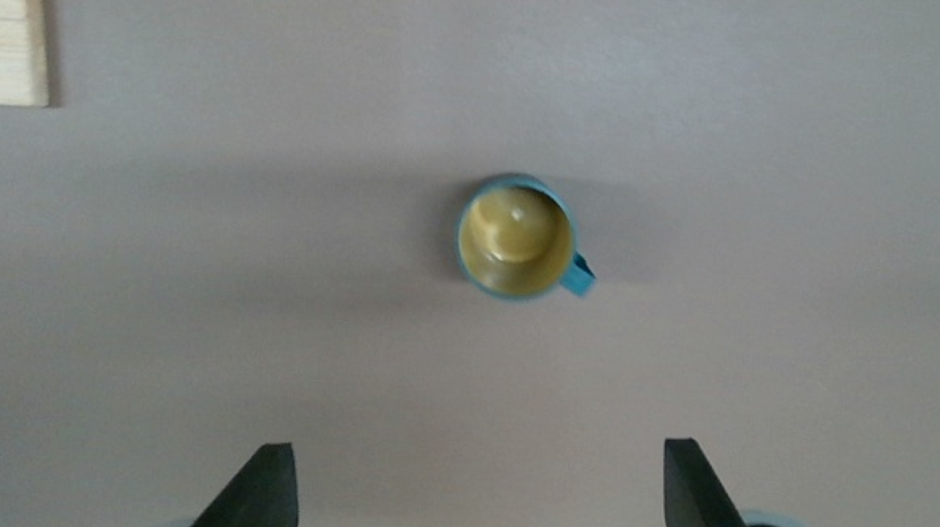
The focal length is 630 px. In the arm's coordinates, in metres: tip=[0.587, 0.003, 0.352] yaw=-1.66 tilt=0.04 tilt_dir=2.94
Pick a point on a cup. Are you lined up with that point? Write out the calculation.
Cup: pixel (515, 228)
Where the gripper would land: (506, 230)
Error right in the image ≈ 0.007 m
Error up in the image ≈ 0.002 m
Image right, in the arm's axes = (cos(yaw), sin(yaw)) = (cos(-1.66), sin(-1.66)) = (-0.089, -0.996)
Image up, in the arm's axes = (-sin(yaw), cos(yaw)) = (0.996, -0.089)
Move = error right × image right + error up × image up = 0.007 × (-0.089, -0.996) + 0.002 × (0.996, -0.089) = (0.001, -0.007) m
Goal = tip + move = (0.587, 0.003) + (0.001, -0.007) = (0.588, -0.004) m
Length of the move = √(0.001² + (-0.007)²) = 0.007 m
Lined up (within 0.02 m)? 0.007 < 0.02, so yes
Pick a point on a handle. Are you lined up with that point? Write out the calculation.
Handle: pixel (576, 278)
Where the gripper would land: (506, 230)
Error right in the image ≈ 0.055 m
Error up in the image ≈ -0.036 m
Image right, in the arm's axes = (cos(yaw), sin(yaw)) = (cos(-1.66), sin(-1.66)) = (-0.089, -0.996)
Image up, in the arm's axes = (-sin(yaw), cos(yaw)) = (0.996, -0.089)
Move = error right × image right + error up × image up = 0.055 × (-0.089, -0.996) + (-0.036) × (0.996, -0.089) = (-0.041, -0.052) m
Goal = tip + move = (0.587, 0.003) + (-0.041, -0.052) = (0.546, -0.049) m
Length of the move = √((-0.041)² + (-0.052)²) = 0.066 m
Lined up (within 0.02 m)? 0.066 ≥ 0.02, so no
